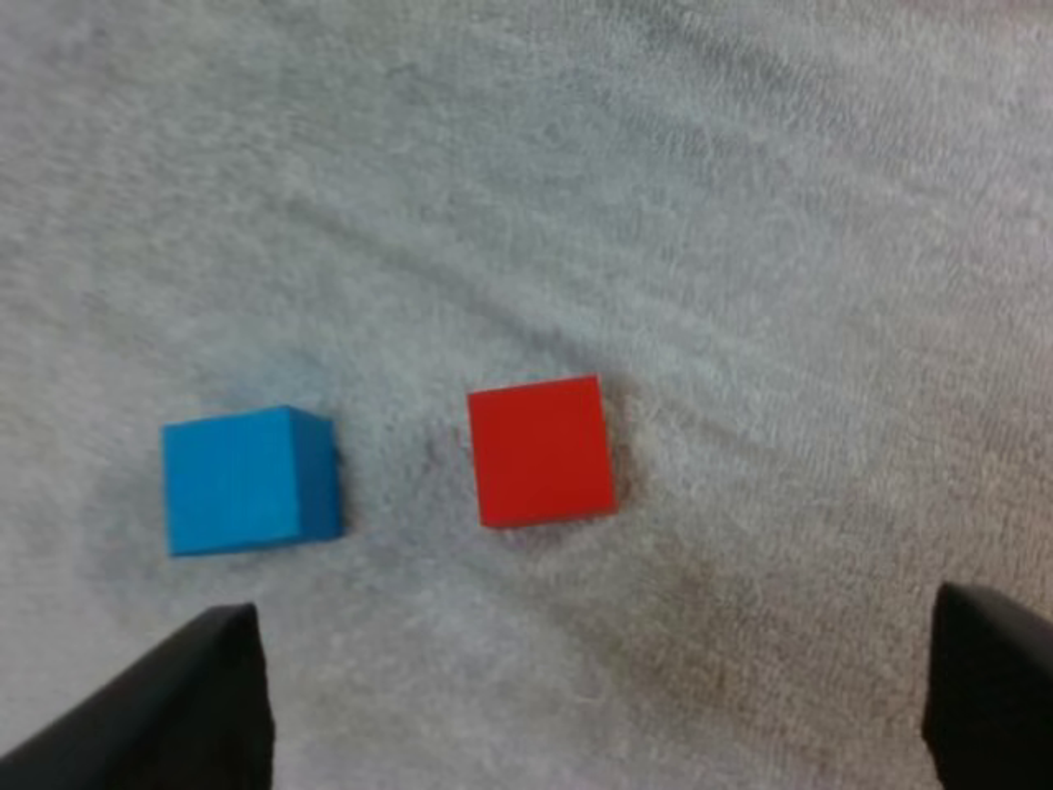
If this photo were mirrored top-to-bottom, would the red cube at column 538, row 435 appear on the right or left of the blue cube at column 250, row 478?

Right.

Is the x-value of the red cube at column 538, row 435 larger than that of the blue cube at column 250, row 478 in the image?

Yes.

